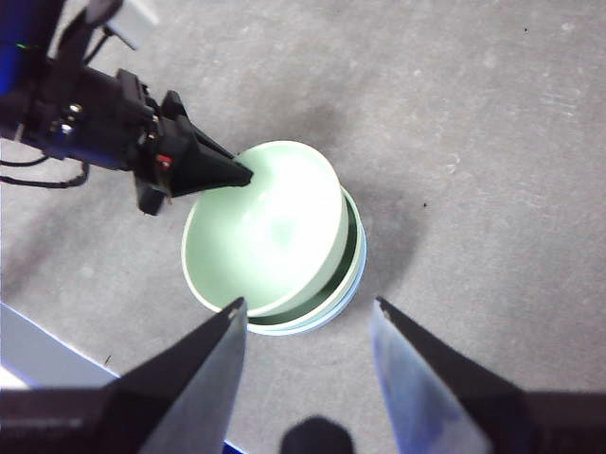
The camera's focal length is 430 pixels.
Input: Side offset from my fingertips to the top green bowl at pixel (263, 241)?
1) 4 centimeters to the left
2) 4 centimeters to the right
Output: 1
Input: How far should I advance the hand so its fingertips are level with the top green bowl?
1) 3 centimeters
2) 11 centimeters
3) 6 centimeters
4) 22 centimeters
Output: 4
